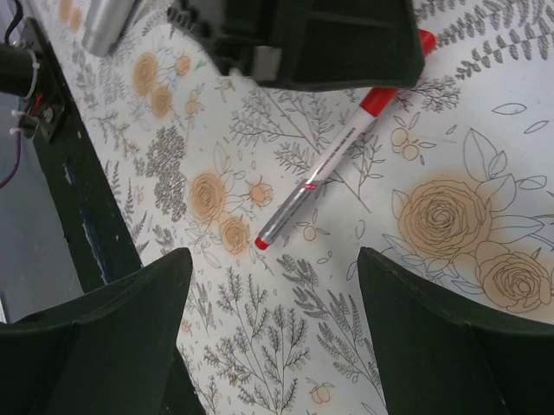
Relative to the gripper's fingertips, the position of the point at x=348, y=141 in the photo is higher.
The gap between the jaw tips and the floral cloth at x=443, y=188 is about 91 millimeters.
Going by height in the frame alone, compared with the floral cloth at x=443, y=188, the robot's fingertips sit lower.
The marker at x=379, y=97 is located 90 millimeters from the end effector's fingertips.
